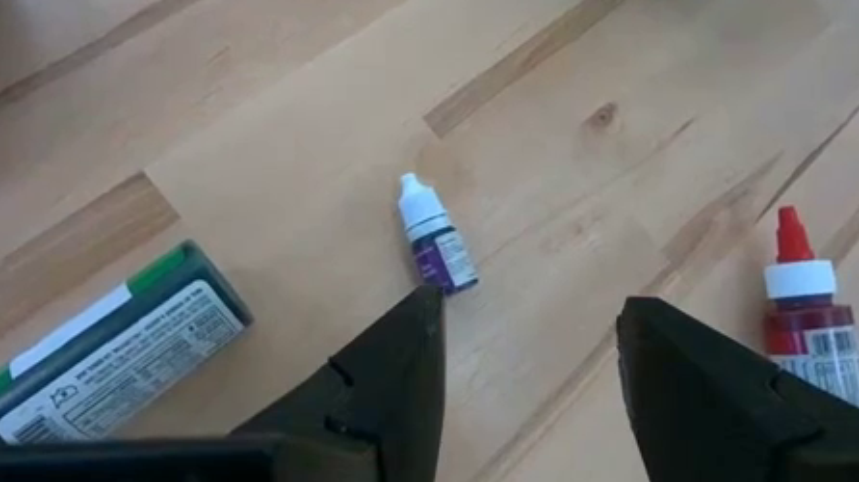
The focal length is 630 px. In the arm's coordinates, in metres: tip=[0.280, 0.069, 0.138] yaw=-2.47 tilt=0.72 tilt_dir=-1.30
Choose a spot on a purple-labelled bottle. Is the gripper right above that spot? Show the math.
Purple-labelled bottle: at (434, 238)
Where the gripper would land: (396, 365)
Gap right in the picture: about 0.009 m
Gap up in the picture: about 0.043 m
Picture right, in the arm's axes = (cos(yaw), sin(yaw)) = (cos(-2.47), sin(-2.47)) = (-0.783, -0.622)
Picture up, in the arm's axes = (-sin(yaw), cos(yaw)) = (0.622, -0.783)
Move = gap right * picture right + gap up * picture up = 0.009 * (-0.783, -0.622) + 0.043 * (0.622, -0.783) = (0.020, -0.039) m
Goal = tip + move = (0.280, 0.069) + (0.020, -0.039) = (0.300, 0.030) m
Distance to move = sqrt(0.020^2 + (-0.039)^2) = 0.044 m
Lined up (within 0.02 m)? 0.044 >= 0.02, so no
